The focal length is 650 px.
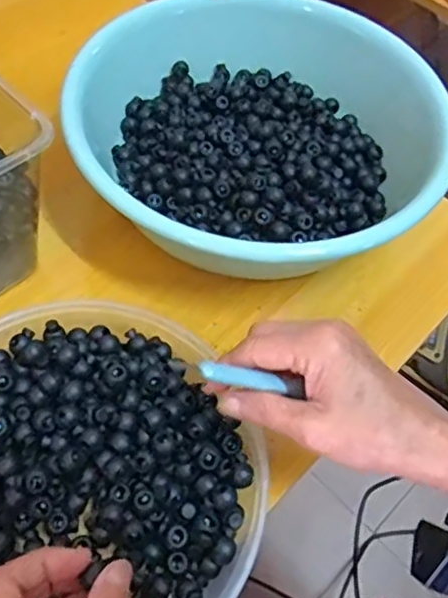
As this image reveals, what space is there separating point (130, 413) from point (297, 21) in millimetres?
376

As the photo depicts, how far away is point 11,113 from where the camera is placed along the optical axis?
0.716 m

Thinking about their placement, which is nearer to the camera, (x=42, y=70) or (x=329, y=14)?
(x=329, y=14)

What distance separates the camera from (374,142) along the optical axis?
0.571m

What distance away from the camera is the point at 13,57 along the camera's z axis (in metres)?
0.694

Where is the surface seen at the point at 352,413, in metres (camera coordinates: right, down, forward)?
(0.064, 0.057, 0.335)

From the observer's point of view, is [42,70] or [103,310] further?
[42,70]

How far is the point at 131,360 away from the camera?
17.03 inches

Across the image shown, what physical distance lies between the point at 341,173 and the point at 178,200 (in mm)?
145

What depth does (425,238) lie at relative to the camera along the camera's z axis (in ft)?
2.012

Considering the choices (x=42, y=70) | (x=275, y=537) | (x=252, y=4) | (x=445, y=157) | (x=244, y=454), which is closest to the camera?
(x=244, y=454)

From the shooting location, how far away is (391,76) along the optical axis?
1.808ft

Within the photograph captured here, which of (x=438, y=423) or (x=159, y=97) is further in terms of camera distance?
(x=159, y=97)

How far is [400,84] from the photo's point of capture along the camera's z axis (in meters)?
0.546

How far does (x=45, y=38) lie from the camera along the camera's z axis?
0.694m

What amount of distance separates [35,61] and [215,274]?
1.236ft

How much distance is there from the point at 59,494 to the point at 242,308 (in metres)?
0.189

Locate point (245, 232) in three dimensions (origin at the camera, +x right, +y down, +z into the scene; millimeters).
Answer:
(16, -52, 498)

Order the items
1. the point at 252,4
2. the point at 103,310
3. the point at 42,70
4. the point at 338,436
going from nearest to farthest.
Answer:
1. the point at 338,436
2. the point at 103,310
3. the point at 252,4
4. the point at 42,70

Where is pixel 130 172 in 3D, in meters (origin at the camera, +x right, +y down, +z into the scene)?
(-0.078, -0.106, 0.533)

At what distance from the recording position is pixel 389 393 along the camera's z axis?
0.340 meters

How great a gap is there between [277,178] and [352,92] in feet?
0.466

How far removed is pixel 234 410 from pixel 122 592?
10.5 centimetres
